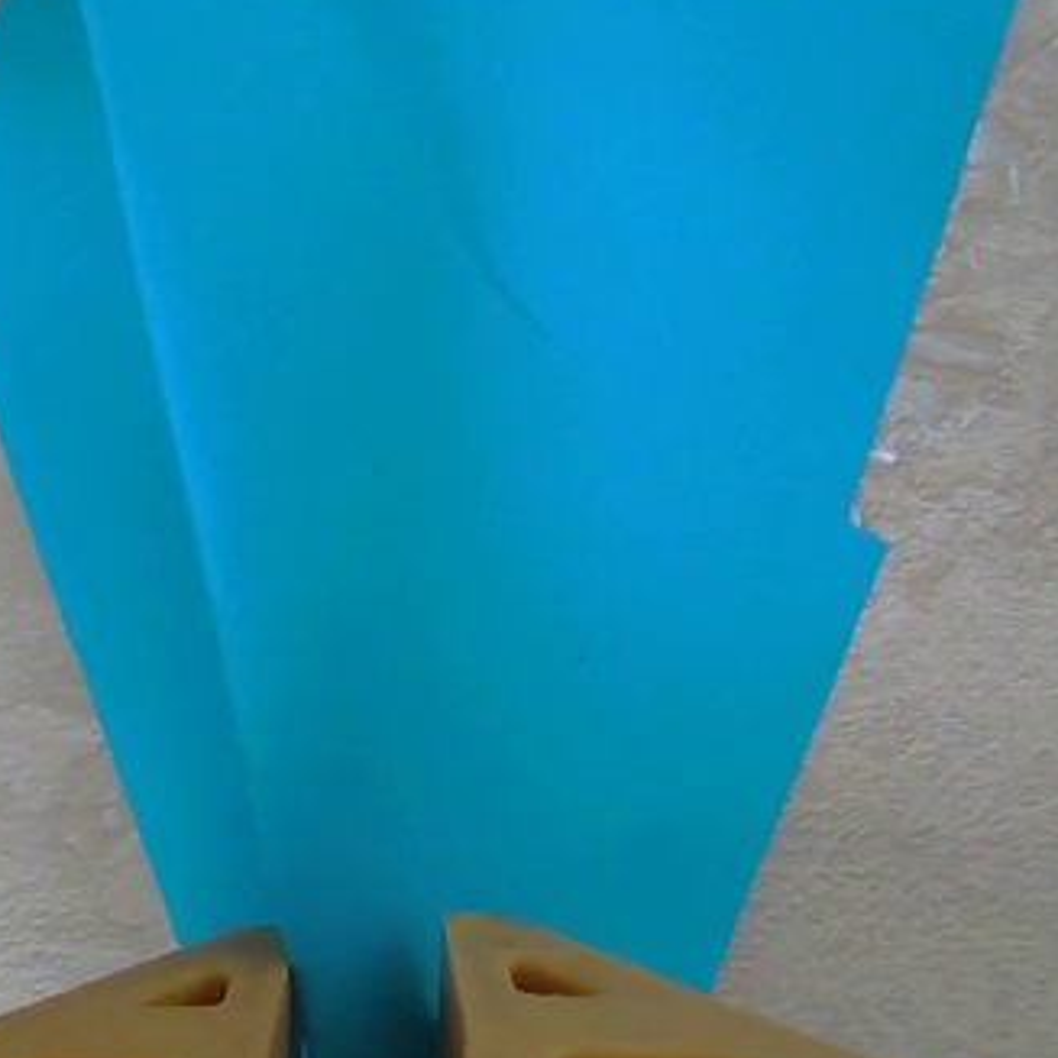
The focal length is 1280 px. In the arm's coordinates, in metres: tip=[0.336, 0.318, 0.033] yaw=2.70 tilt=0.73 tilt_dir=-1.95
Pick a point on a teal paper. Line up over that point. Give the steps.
Teal paper: at (441, 173)
Going straight down, the gripper lands at: (374, 979)
Offset right in the image ≈ 0.006 m
Offset up in the image ≈ 0.068 m
Image right, in the arm's axes = (cos(yaw), sin(yaw)) = (cos(2.70), sin(2.70)) = (-0.904, 0.427)
Image up, in the arm's axes = (-sin(yaw), cos(yaw)) = (-0.427, -0.904)
Move = offset right · image right + offset up · image up = 0.006 · (-0.904, 0.427) + 0.068 · (-0.427, -0.904) = (-0.034, -0.059) m
Target = tip + move = (0.336, 0.318) + (-0.034, -0.059) = (0.302, 0.259) m
Distance to move = √((-0.034)² + (-0.059)²) = 0.068 m
Lined up already (within 0.02 m)? 0.068 ≥ 0.02, so no
